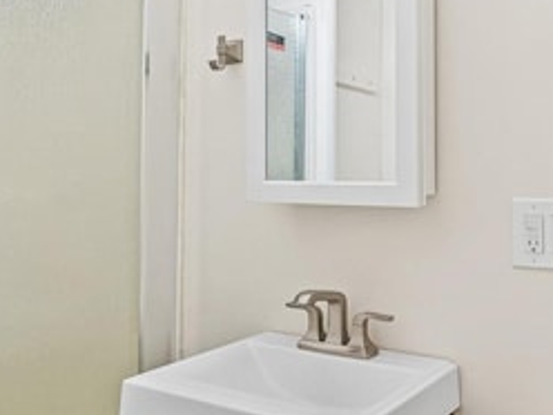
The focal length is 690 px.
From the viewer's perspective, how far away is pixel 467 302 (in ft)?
4.16

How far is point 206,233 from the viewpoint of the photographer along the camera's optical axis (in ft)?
5.52

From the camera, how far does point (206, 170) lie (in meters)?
1.68

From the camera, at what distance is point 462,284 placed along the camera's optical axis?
50.1 inches

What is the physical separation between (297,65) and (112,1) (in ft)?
1.69

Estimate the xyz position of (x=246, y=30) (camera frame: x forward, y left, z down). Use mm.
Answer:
(1488, 59, -384)

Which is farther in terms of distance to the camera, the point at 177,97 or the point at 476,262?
the point at 177,97

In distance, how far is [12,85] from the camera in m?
1.48

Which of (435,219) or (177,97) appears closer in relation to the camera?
(435,219)

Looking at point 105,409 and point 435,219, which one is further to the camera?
point 105,409

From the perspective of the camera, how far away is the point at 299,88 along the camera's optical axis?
4.66 feet

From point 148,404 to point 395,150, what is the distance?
2.02 ft

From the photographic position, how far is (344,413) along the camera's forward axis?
1.19 meters

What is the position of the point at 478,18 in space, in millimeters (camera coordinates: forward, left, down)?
(1219, -374, -349)

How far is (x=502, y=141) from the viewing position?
3.96 ft

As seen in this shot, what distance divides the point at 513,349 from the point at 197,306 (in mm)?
788

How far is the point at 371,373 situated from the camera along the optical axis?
1.31 metres

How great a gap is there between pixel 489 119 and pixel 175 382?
0.73 m

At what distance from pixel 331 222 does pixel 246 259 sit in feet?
0.83

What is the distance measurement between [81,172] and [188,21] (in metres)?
0.44

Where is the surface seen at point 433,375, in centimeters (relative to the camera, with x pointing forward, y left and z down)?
(123, -28, 30)
